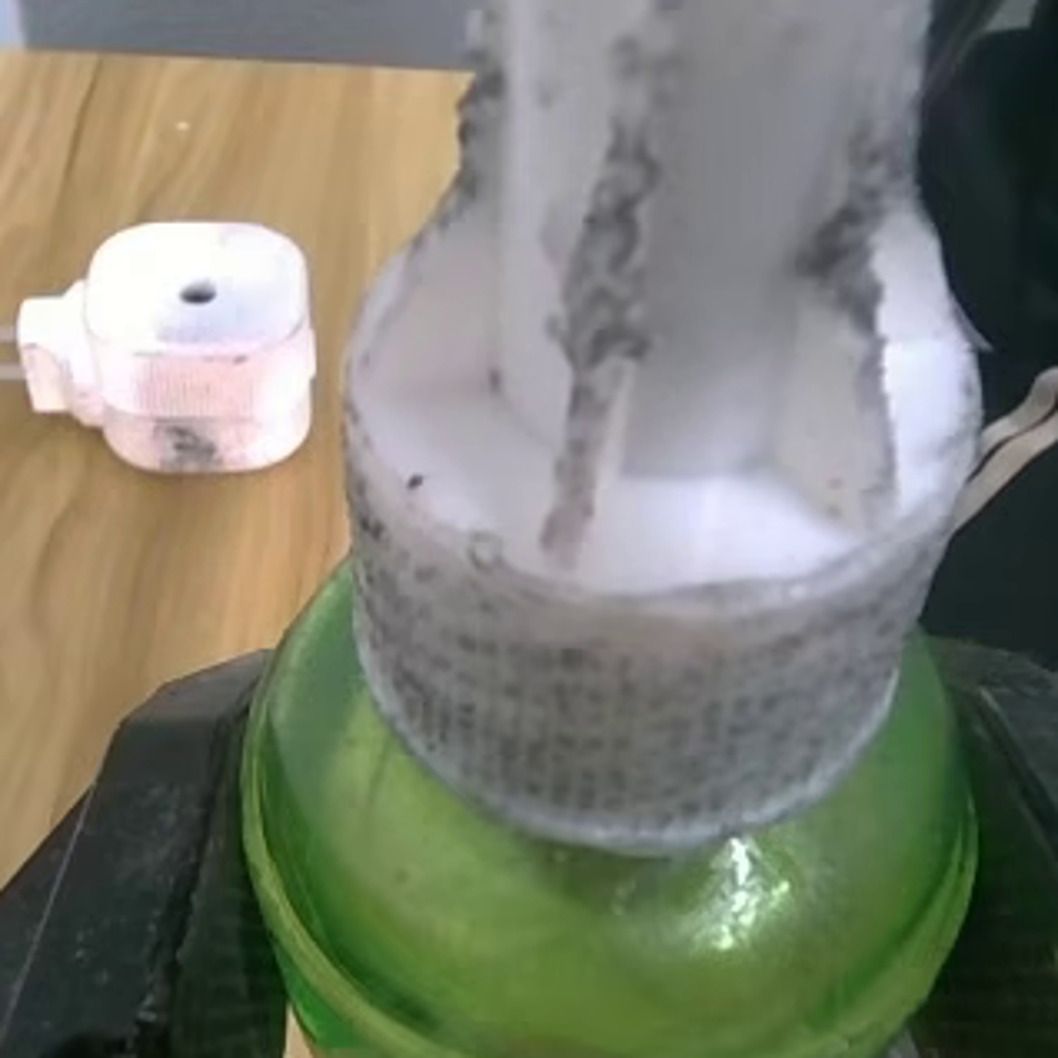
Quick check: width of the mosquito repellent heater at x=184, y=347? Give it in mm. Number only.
73

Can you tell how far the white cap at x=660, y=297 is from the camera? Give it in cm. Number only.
5.1

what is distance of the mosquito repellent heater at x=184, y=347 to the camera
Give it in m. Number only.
0.315

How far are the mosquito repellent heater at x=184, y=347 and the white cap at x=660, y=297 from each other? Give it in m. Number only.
0.278

